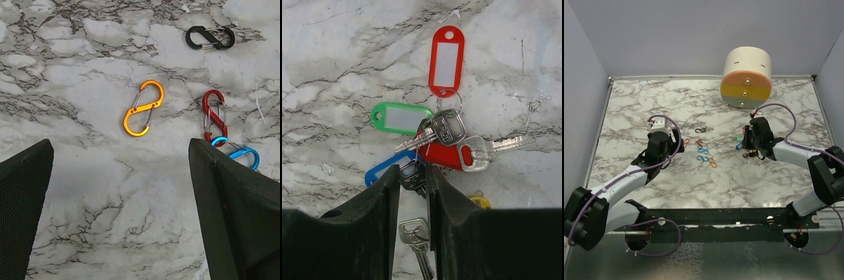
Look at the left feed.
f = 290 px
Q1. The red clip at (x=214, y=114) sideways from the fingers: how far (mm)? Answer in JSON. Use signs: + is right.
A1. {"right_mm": 78}

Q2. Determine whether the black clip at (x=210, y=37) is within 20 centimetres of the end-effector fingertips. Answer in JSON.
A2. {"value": true}

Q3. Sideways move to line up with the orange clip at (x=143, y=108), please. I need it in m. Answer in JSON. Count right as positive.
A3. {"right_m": 0.014}

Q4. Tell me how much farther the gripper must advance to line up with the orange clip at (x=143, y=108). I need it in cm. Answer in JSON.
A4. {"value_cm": 7.3}

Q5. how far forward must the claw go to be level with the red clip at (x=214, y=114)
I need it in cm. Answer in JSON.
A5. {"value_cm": 7.9}

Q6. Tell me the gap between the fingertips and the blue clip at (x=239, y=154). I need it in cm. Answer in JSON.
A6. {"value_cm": 14.5}

